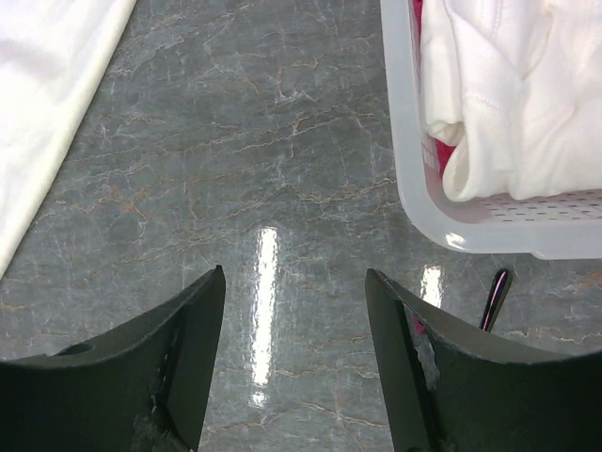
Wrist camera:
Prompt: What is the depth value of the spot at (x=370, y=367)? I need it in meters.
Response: 0.297 meters.

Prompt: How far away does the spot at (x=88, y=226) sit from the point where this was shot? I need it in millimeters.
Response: 364 millimeters.

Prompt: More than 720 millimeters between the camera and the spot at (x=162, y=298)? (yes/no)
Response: No.

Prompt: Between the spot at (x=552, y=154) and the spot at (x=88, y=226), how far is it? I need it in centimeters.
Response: 38.9 centimeters.

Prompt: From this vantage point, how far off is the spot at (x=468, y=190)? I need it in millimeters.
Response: 189 millimeters.

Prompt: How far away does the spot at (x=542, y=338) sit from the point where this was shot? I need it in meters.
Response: 0.266 meters.

